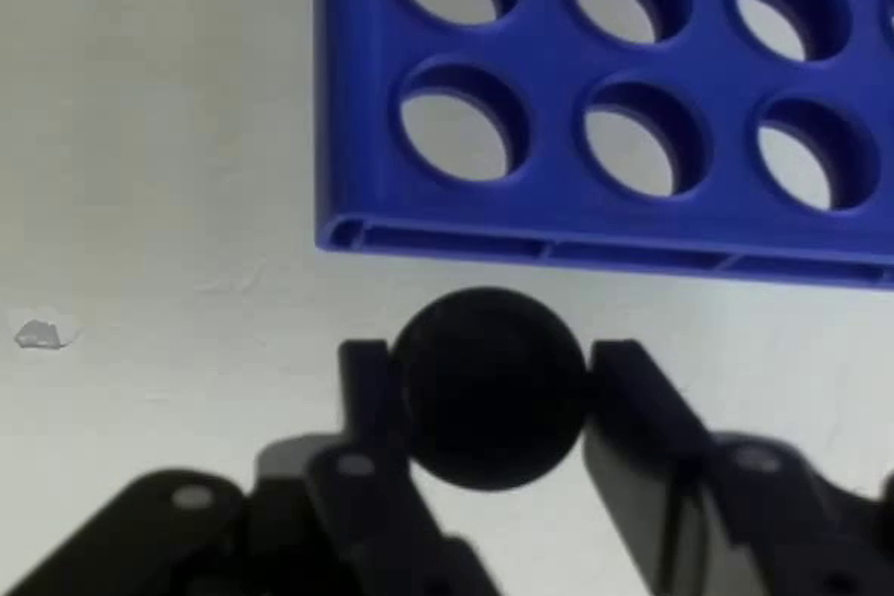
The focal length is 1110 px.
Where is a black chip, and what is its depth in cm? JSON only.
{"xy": [489, 391], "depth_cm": 16.5}
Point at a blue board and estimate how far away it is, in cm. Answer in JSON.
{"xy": [881, 90], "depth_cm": 19.7}
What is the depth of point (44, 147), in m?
0.338
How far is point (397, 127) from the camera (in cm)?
16.9
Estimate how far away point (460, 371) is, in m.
0.164
